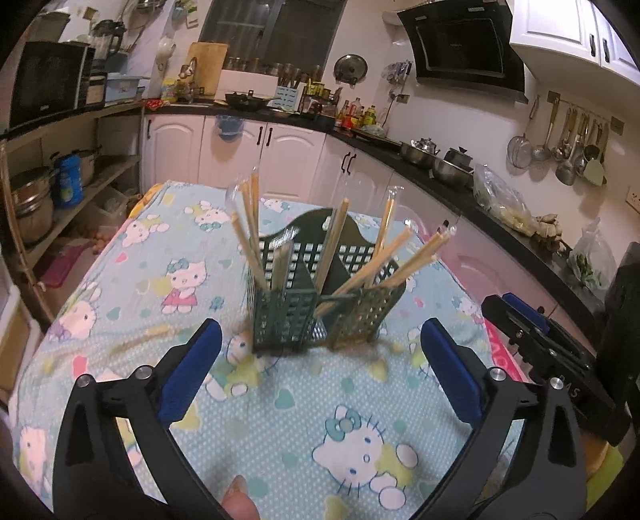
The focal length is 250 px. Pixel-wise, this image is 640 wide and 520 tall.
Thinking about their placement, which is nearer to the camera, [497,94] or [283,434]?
[283,434]

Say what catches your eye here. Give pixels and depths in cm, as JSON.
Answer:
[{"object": "light blue cartoon-cat tablecloth", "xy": [280, 424], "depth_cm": 21.0}, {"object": "black counter", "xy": [459, 197], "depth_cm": 62.7}]

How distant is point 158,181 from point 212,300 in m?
1.516

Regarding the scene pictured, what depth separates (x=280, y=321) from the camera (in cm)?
25.8

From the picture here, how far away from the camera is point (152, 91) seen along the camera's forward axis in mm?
1216

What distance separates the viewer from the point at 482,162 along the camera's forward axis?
3.399 feet

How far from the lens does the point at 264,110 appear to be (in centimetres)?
149.4

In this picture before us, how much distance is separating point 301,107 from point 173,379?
2.176m

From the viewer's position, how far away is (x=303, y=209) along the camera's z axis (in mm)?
656

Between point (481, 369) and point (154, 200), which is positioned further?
point (154, 200)

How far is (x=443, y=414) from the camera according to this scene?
0.250m

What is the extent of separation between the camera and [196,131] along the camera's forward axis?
1.272 metres

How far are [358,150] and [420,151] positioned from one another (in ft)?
1.355

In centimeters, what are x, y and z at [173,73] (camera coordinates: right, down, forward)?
(-117.0, -145.8, 131.5)

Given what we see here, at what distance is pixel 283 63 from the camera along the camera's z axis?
64.25 inches

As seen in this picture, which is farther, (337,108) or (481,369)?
(337,108)

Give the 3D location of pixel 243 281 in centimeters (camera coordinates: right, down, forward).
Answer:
(-11.9, 4.0, 37.4)

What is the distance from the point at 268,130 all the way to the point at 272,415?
1580 mm
